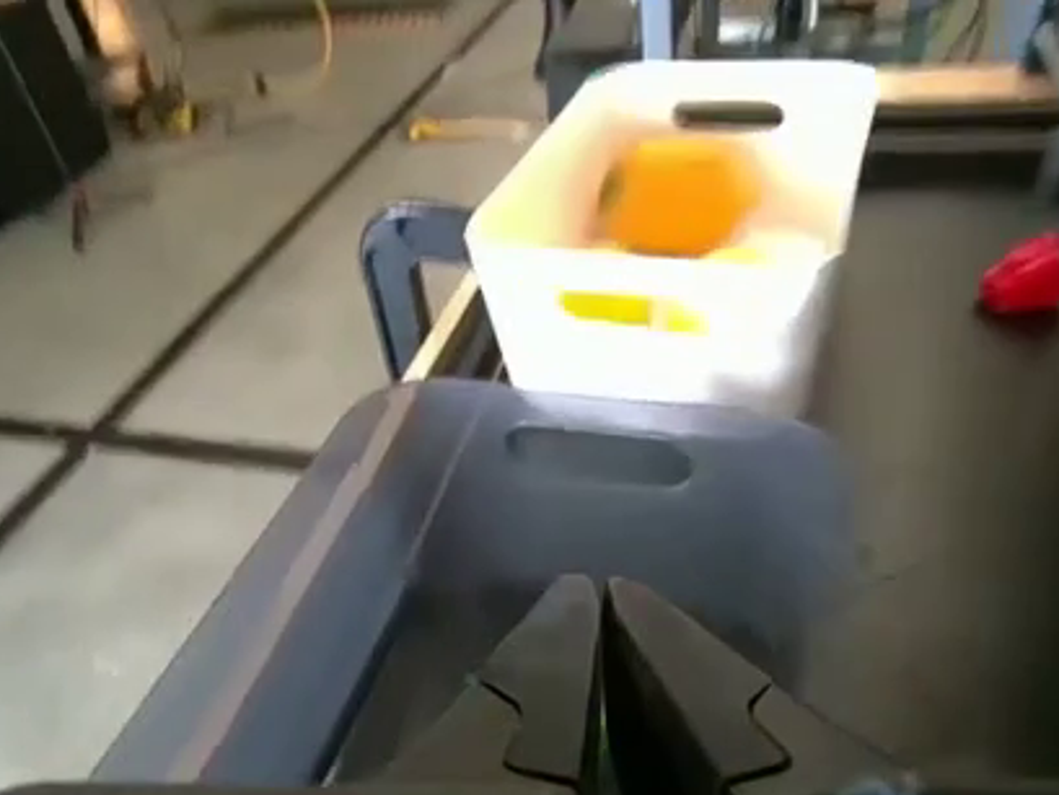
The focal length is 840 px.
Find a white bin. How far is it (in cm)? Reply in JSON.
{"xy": [726, 361], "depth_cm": 31.1}
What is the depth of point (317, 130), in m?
3.069
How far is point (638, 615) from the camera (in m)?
0.091
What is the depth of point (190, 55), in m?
3.881
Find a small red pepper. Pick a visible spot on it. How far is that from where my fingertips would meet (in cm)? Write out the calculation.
Where the fingertips would meet: at (606, 620), depth: about 11.0 cm
Small red pepper: at (1026, 286), depth: about 36.0 cm
Forward = object depth - fingertip depth = 36.0 - 11.0 = 25.0 cm
Right of the fingertips: about 20.5 cm
Down from the fingertips: about -10.0 cm
Distance = sqrt(forward^2 + right^2 + down^2) = sqrt(25.0^2 + 20.5^2 + (-10.0)^2) = 33.8 cm
